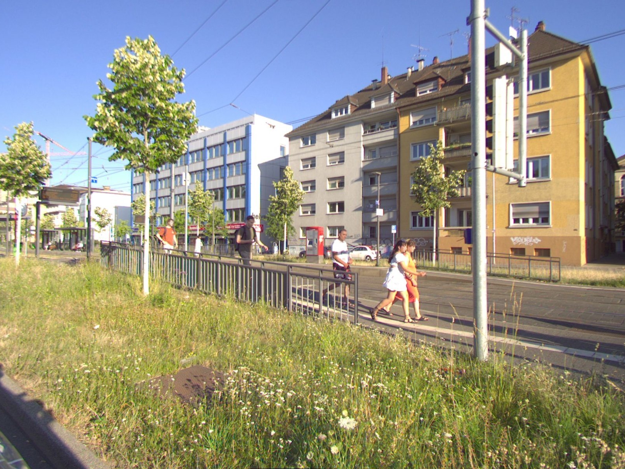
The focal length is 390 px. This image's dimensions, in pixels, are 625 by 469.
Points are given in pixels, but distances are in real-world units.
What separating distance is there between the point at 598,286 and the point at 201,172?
186ft

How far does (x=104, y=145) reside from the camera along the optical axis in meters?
6.95

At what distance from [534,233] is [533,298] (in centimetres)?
2251

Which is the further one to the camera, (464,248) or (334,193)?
(334,193)

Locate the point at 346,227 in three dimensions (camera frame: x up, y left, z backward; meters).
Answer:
(0.75, -3.77, -43.81)

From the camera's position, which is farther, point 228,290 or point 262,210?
point 262,210

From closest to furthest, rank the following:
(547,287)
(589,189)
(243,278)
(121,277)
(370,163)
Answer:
(243,278)
(121,277)
(547,287)
(589,189)
(370,163)

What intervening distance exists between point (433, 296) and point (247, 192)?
150 feet

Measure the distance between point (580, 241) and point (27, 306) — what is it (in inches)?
1260

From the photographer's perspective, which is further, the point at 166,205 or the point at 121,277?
the point at 166,205

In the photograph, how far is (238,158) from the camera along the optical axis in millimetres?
55890

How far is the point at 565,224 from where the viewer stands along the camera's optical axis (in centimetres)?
2884

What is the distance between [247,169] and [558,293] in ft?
154

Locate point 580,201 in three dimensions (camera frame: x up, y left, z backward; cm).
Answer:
(224, -1874, -2835)

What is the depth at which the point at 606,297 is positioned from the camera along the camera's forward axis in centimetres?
1086

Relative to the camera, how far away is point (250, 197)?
54.5 m

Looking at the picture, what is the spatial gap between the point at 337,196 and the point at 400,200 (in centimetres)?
791

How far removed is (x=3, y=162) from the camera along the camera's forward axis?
13.7 metres

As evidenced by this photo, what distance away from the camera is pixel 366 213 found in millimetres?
42369

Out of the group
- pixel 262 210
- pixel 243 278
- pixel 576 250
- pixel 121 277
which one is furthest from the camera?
pixel 262 210

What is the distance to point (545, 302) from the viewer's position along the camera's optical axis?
9.67 m

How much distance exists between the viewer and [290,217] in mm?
25905

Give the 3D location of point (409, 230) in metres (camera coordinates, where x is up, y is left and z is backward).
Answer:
(0.35, -9.52, -39.15)
